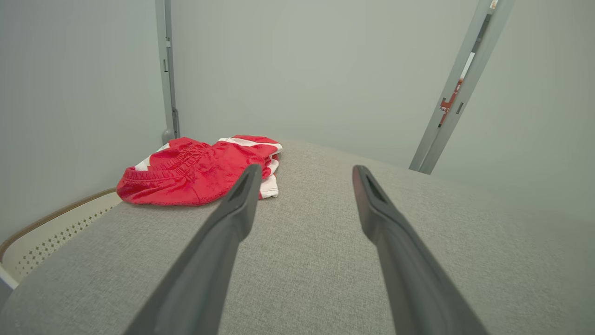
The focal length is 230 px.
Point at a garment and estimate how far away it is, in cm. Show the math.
Pixel: (188, 173)
Opposite edges: (124, 173), (277, 168)
Apparent size = sqrt((277 - 124)^2 + (173 - 168)^2) = 153 px
Physical size: about 21.6 cm
Depth = focal length * physical size / apparent size = 230 * 21.6 / 153 = 32.5 cm
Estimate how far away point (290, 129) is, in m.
0.86
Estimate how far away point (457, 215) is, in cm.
35.9
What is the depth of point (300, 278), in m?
0.23
